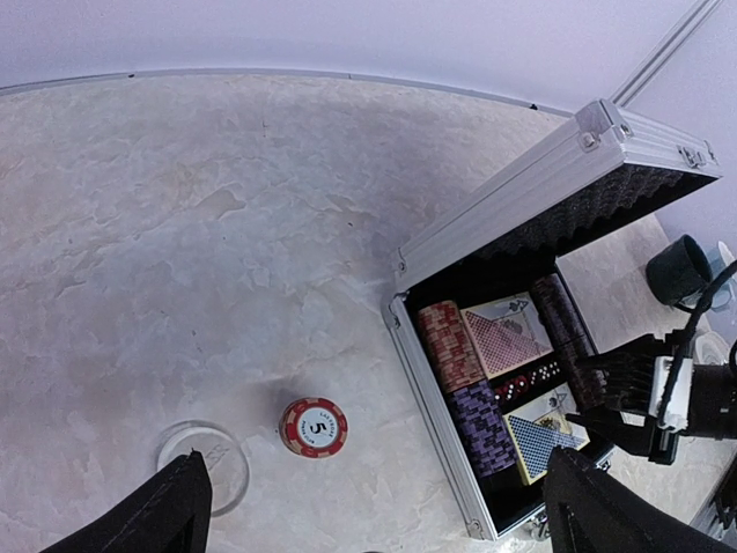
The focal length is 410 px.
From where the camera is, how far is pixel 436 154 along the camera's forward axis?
47.4cm

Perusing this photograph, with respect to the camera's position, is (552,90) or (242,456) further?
(552,90)

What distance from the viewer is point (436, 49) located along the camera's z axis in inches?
20.79

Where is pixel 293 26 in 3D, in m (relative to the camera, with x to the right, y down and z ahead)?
(-0.091, -0.303, 0.426)

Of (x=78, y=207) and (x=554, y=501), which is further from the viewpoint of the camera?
(x=78, y=207)

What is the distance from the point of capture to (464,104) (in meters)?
0.56

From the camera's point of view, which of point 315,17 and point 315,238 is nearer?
point 315,238

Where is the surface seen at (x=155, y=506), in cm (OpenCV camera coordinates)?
(-4.4, 4.8, 6.8)

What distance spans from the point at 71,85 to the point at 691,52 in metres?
1.04

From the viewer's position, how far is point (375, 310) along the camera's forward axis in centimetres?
34.1

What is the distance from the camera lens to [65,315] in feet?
0.79

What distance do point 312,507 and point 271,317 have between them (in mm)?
143

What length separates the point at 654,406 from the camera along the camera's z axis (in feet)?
0.63

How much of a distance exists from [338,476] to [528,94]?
2.323ft

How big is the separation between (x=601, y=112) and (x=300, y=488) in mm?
282

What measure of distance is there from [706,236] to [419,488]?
0.76 metres

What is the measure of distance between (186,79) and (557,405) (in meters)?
0.51

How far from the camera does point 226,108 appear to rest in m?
0.39

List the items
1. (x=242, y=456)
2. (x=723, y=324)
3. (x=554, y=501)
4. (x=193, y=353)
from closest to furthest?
1. (x=554, y=501)
2. (x=242, y=456)
3. (x=193, y=353)
4. (x=723, y=324)

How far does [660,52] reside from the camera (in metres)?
0.61

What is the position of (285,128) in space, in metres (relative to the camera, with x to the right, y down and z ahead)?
(-0.087, -0.154, 0.404)

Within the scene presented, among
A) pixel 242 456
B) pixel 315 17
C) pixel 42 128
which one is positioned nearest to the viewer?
pixel 242 456

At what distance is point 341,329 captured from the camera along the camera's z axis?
1.057 feet
